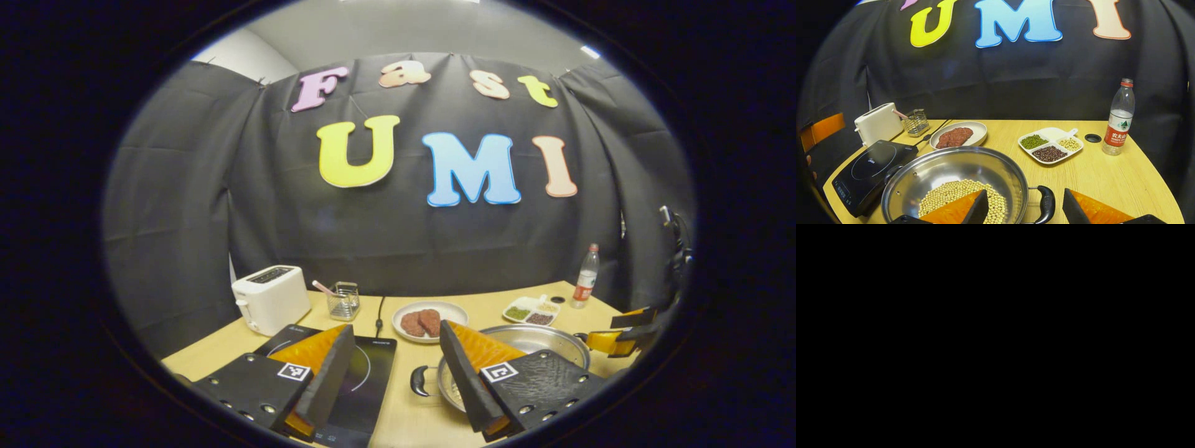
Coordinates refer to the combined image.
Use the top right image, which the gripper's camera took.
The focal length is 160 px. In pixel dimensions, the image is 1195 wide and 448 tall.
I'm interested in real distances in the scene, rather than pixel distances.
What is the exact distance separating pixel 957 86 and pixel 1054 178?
604 millimetres

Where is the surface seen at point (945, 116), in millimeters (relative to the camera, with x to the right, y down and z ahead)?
(-271, 25, 793)

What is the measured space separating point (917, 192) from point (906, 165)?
7.2 cm

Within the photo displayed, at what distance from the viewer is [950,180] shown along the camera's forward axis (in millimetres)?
313

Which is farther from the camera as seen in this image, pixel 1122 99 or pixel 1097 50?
pixel 1097 50

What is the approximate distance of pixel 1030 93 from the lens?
61.3 cm

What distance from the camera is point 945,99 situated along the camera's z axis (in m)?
0.754

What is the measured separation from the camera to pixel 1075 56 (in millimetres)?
500

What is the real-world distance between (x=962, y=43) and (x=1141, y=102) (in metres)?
0.836

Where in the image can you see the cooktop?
(871, 170)

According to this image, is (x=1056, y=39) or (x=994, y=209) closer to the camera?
(x=994, y=209)

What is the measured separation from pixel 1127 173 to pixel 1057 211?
0.211 meters

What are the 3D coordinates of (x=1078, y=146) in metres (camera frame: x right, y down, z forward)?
(0.230, 0.107, 0.376)

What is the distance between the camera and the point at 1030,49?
0.550 metres

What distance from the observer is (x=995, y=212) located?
21.7 centimetres

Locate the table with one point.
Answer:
(1125,182)

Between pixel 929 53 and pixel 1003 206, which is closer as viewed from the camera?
pixel 1003 206

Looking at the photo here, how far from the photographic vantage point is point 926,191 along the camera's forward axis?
0.279 metres

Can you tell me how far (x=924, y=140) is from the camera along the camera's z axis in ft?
1.688
